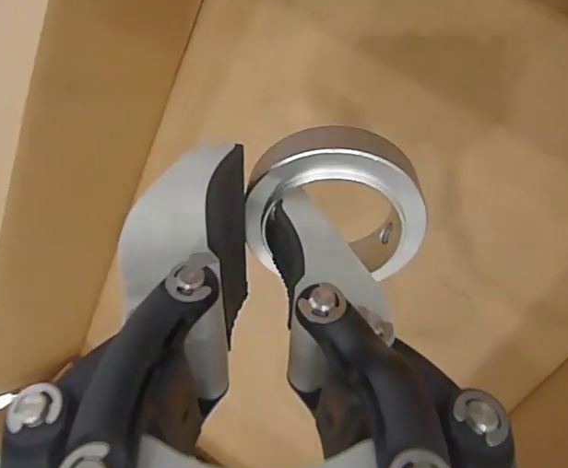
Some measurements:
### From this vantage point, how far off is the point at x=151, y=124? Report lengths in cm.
About 20.5 cm.

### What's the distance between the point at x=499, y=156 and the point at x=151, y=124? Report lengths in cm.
About 15.1 cm.

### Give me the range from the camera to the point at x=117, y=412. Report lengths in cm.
About 6.8 cm.

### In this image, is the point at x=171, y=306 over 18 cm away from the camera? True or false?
False.

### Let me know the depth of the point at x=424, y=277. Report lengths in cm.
About 19.0 cm.

